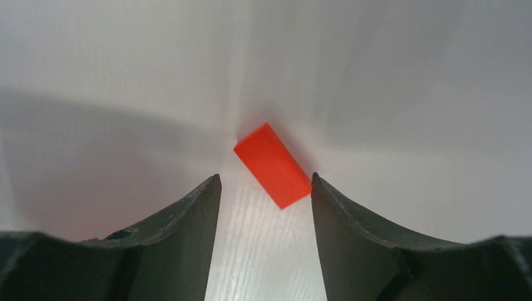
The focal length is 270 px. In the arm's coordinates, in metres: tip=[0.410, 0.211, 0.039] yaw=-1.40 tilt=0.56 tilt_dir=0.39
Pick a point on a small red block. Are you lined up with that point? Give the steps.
Small red block: pixel (261, 150)
Going straight down, the gripper lands at: (269, 168)
Gap right in the image: about -0.005 m
Gap up in the image: about 0.011 m
Image right, in the arm's axes = (cos(yaw), sin(yaw)) = (cos(-1.40), sin(-1.40)) = (0.170, -0.985)
Image up, in the arm's axes = (-sin(yaw), cos(yaw)) = (0.985, 0.170)
Move = gap right * image right + gap up * image up = -0.005 * (0.170, -0.985) + 0.011 * (0.985, 0.170) = (0.010, 0.007) m
Target = tip + move = (0.410, 0.211) + (0.010, 0.007) = (0.420, 0.218) m
Distance to move = sqrt(0.010^2 + 0.007^2) = 0.012 m
Lined up (within 0.02 m)? 0.012 < 0.02, so yes
